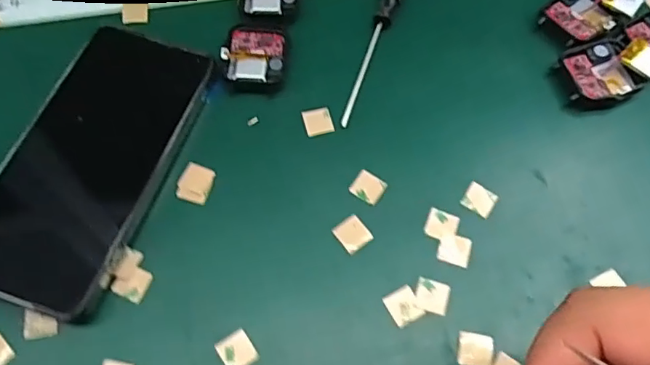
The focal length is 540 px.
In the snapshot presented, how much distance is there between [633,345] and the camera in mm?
166

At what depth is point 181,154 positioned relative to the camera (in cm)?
29.9

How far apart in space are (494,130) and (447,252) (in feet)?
0.258

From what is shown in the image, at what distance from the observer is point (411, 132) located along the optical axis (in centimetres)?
30.4

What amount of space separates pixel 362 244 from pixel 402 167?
50 mm

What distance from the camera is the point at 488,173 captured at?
11.71 inches

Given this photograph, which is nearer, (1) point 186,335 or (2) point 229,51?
(1) point 186,335

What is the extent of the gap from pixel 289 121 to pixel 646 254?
0.669 feet

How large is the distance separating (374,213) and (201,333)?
106 millimetres

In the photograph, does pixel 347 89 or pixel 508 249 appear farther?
pixel 347 89

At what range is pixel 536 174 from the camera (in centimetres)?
29.9

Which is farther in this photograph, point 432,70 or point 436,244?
point 432,70

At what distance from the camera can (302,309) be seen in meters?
0.267

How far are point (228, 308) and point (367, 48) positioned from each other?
17.2 cm

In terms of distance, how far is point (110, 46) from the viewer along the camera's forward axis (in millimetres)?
331

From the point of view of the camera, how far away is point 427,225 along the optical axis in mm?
285

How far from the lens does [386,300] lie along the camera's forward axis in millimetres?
268

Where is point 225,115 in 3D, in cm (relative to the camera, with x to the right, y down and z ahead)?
(-5.7, -3.8, 30.8)

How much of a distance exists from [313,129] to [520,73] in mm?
128

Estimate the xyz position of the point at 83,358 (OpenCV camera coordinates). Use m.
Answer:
(-0.113, 0.083, 0.255)

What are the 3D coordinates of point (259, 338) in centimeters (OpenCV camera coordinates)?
(-3.2, 7.5, 26.0)
